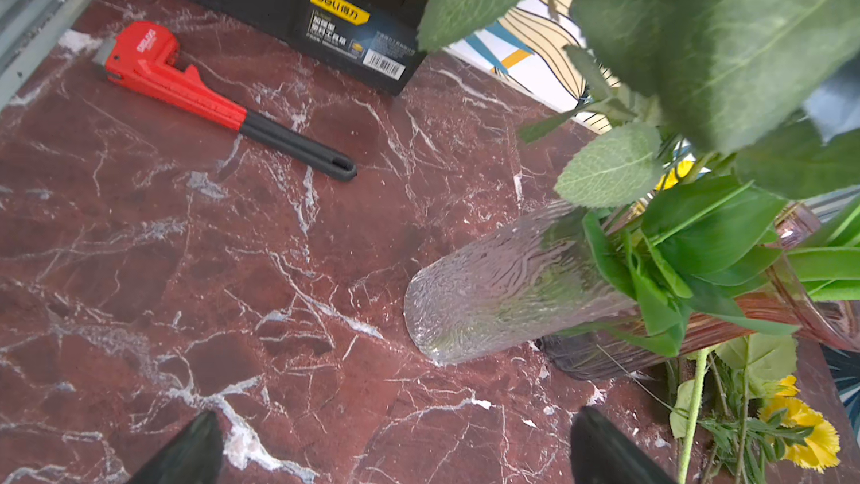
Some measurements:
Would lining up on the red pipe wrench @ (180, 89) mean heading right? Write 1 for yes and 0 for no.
0
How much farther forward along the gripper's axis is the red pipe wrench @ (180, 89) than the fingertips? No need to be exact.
About 11 inches along the axis.
